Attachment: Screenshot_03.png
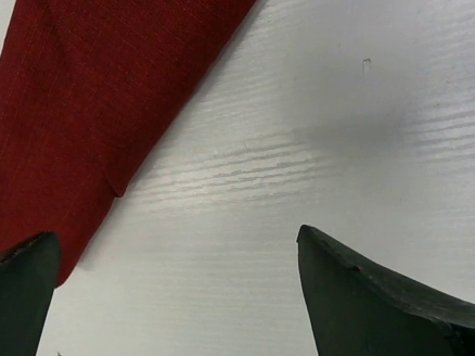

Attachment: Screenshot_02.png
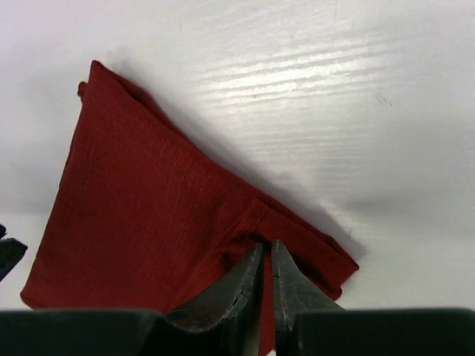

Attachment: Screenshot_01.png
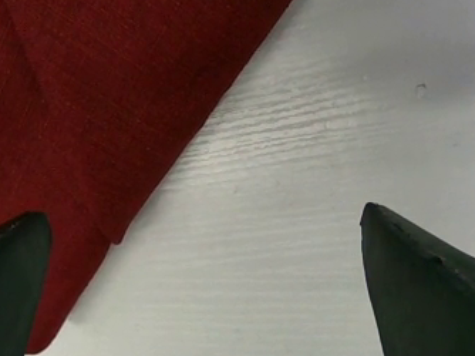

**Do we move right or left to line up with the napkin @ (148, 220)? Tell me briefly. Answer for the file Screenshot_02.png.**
Going by the photo, left.

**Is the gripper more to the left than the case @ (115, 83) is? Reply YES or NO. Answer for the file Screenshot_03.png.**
NO

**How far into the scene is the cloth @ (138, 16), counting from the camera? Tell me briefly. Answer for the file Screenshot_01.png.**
Somewhere near 6.7 inches.

